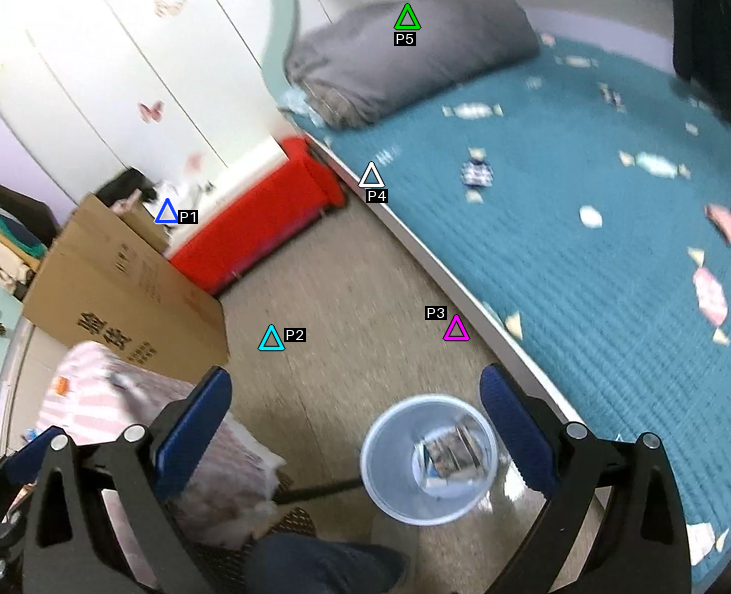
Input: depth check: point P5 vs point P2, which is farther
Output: point P2
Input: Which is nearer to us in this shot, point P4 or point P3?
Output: point P4
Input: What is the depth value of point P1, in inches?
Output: around 43.8 inches
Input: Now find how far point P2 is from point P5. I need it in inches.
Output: around 49.0 inches
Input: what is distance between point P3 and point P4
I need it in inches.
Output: around 19.3 inches
